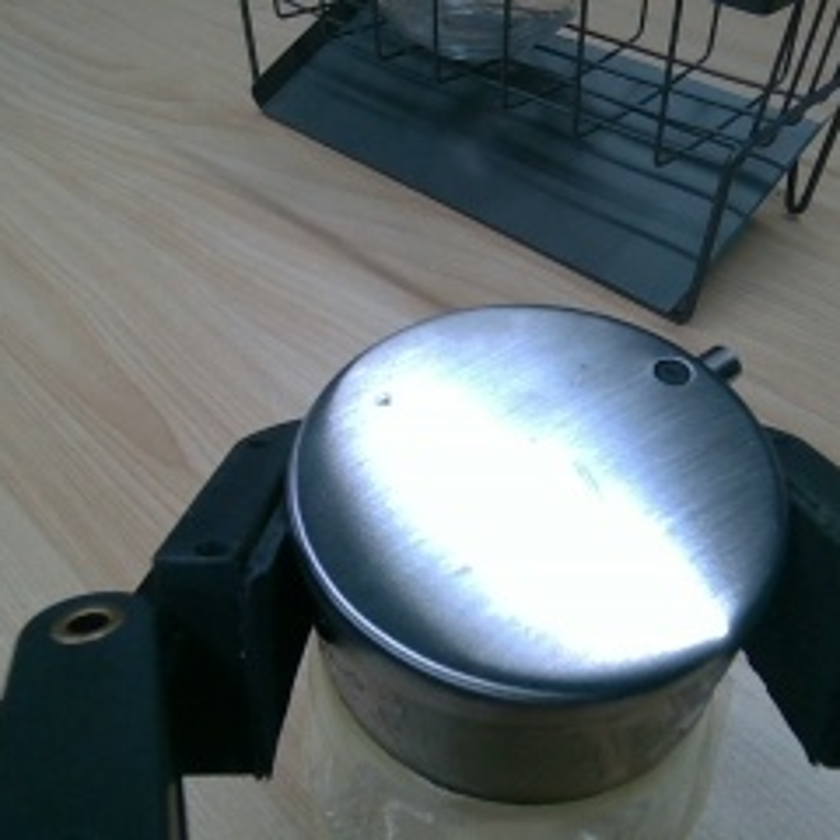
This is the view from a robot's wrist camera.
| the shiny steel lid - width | 45 millimetres |
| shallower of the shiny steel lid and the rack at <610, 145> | the shiny steel lid |
